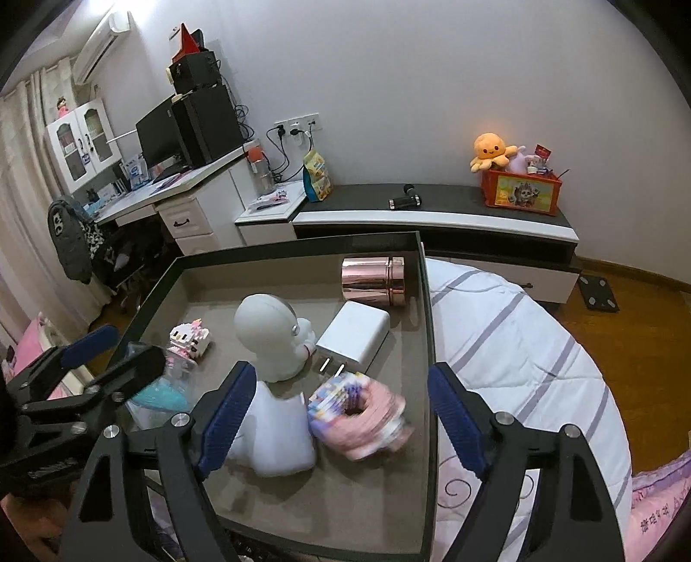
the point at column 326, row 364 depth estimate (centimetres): 19
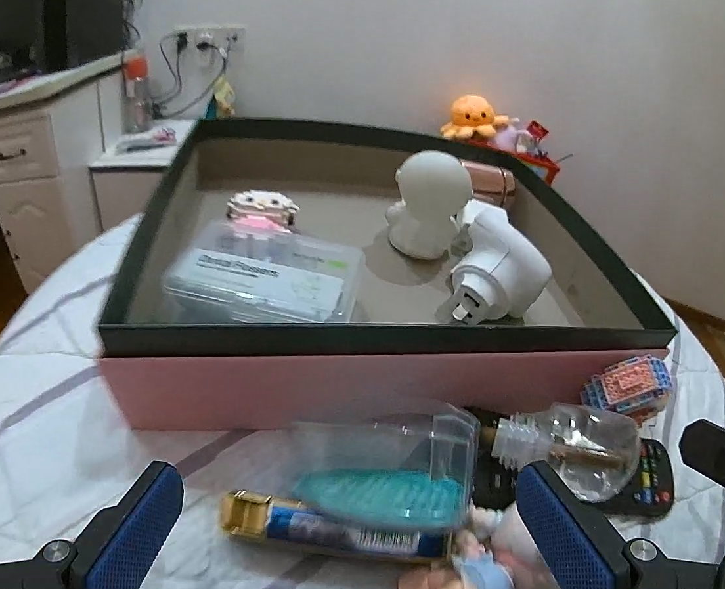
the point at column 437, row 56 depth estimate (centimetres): 114
